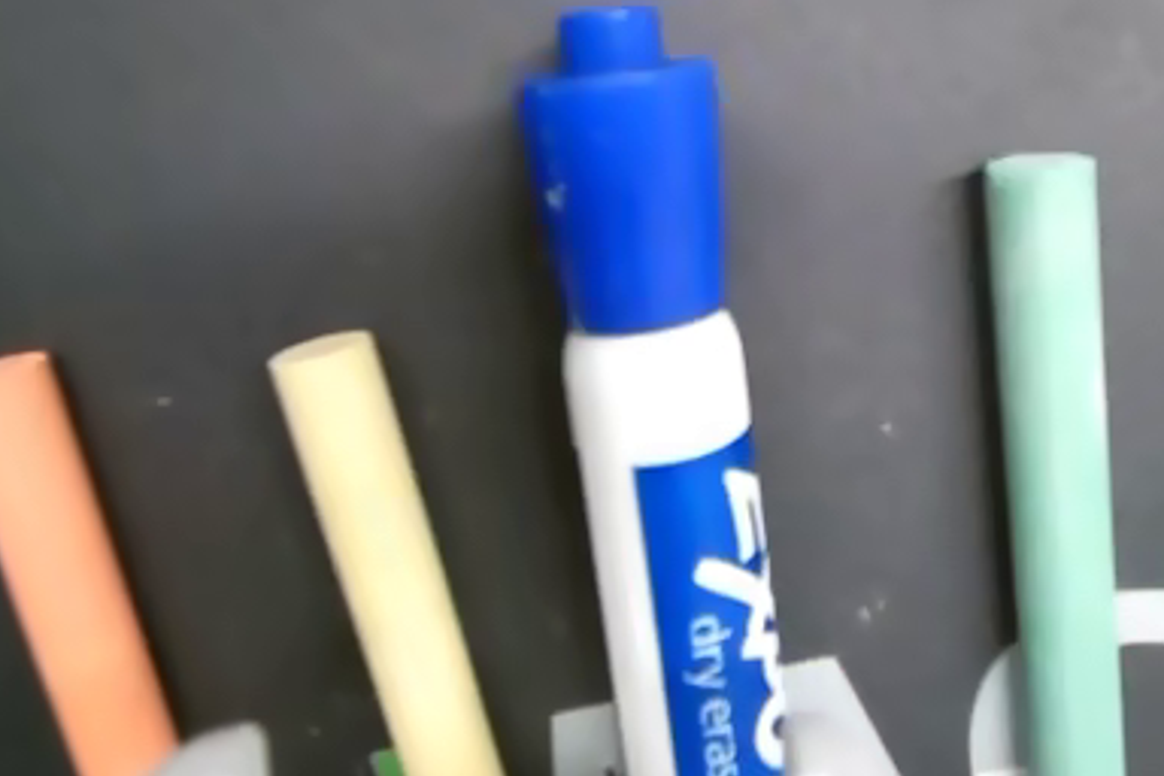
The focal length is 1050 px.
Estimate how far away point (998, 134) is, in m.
0.10
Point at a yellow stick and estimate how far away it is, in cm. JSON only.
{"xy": [331, 383], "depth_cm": 10.1}
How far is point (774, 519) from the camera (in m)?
0.11
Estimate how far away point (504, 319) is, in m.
0.11
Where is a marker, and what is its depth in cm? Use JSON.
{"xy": [619, 131], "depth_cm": 8.6}
